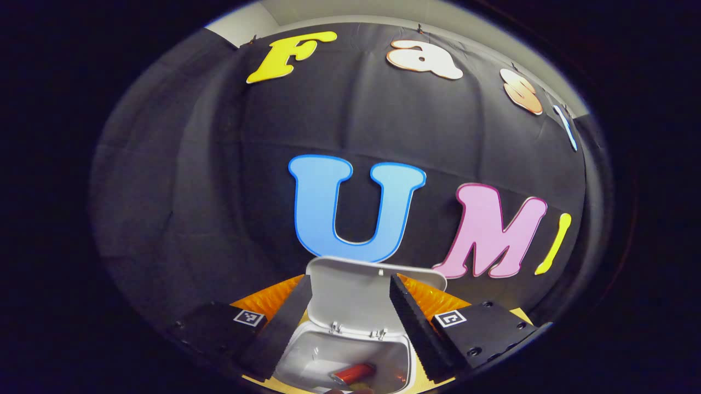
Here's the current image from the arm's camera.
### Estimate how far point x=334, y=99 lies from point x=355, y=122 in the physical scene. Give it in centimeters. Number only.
10.2

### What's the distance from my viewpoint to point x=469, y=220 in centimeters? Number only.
37.3

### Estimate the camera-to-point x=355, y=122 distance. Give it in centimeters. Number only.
39.4

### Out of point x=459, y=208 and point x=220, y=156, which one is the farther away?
point x=220, y=156

